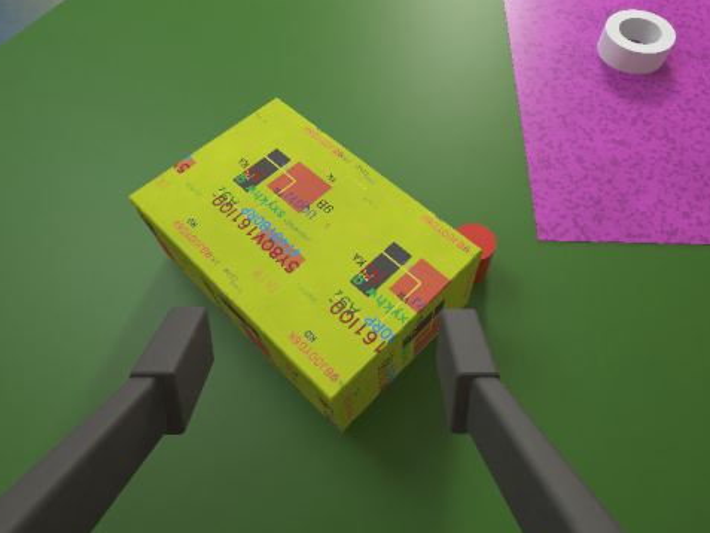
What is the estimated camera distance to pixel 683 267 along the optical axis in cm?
30.8

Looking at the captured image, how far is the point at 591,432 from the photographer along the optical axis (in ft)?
0.866

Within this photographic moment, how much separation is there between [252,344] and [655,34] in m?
0.379

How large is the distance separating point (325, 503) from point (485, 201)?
0.667 feet

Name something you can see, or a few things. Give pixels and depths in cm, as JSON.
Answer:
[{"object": "box", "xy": [310, 255], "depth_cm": 25.5}]

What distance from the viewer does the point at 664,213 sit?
0.327 m

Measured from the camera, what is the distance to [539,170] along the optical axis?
1.146 ft

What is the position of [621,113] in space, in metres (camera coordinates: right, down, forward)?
(0.194, -0.111, 0.372)

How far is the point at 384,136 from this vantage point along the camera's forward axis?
1.221ft

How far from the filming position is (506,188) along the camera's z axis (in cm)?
34.4

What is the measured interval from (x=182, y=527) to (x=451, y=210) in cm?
23.0

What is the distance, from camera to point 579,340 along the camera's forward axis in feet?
0.947

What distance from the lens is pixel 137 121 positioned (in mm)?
390

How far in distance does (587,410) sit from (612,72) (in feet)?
0.878

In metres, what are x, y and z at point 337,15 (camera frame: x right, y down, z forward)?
(-0.014, -0.212, 0.443)
